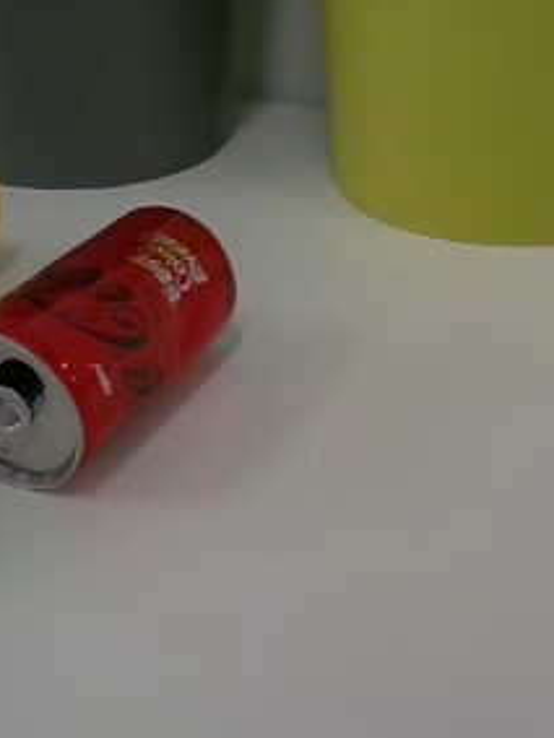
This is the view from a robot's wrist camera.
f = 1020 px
For the spot at pixel <79, 609> and the spot at pixel <329, 484>, which is farther from the camera? Answer in a sentence.
Comparing the spot at pixel <79, 609> with the spot at pixel <329, 484>, the object at greater depth is the spot at pixel <329, 484>.
What's the spatial distance between the spot at pixel <500, 611> and the spot at pixel <24, 37>? (Unit: cm) Answer in a sentence.
The distance from the spot at pixel <500, 611> to the spot at pixel <24, 37> is 34.5 cm.
Depth reading at the red can seen at <84, 339>? (Unit: cm) Answer in a sentence.
The red can seen at <84, 339> appears at a camera distance of 30.0 cm.
